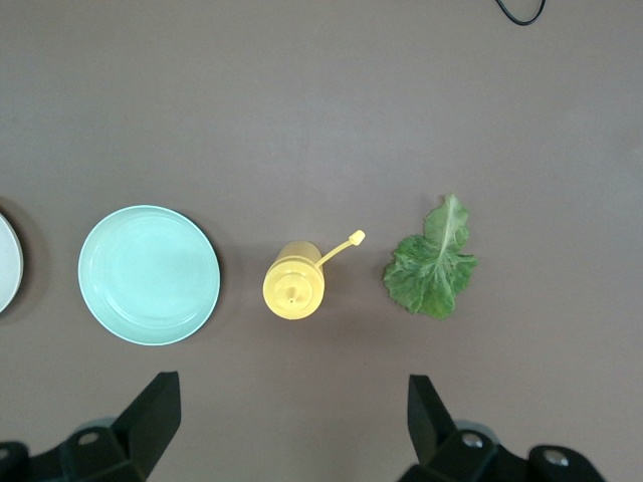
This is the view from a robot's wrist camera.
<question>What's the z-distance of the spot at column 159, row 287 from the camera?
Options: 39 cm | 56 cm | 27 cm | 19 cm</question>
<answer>56 cm</answer>
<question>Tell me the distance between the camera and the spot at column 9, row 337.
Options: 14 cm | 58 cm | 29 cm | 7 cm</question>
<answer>58 cm</answer>
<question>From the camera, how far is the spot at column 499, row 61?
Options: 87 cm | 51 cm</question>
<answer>51 cm</answer>
